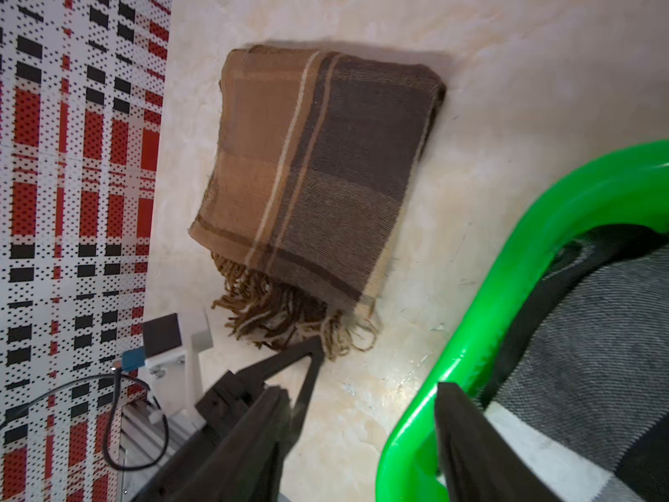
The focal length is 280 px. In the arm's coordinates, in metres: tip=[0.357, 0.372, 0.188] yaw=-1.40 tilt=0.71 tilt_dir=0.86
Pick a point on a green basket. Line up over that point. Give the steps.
Green basket: pixel (663, 183)
Where the gripper would land: (452, 322)
Error right in the image ≈ 0.106 m
Error up in the image ≈ 0.079 m
Image right, in the arm's axes = (cos(yaw), sin(yaw)) = (cos(-1.40), sin(-1.40)) = (0.170, -0.985)
Image up, in the arm's axes = (-sin(yaw), cos(yaw)) = (0.985, 0.170)
Move = error right · image right + error up · image up = 0.106 · (0.170, -0.985) + 0.079 · (0.985, 0.170) = (0.096, -0.091) m
New position = tip + move = (0.357, 0.372) + (0.096, -0.091) = (0.453, 0.281) m
Distance to move = √(0.096² + (-0.091)²) = 0.132 m
Already lined up (within 0.02 m)? 0.132 ≥ 0.02, so no
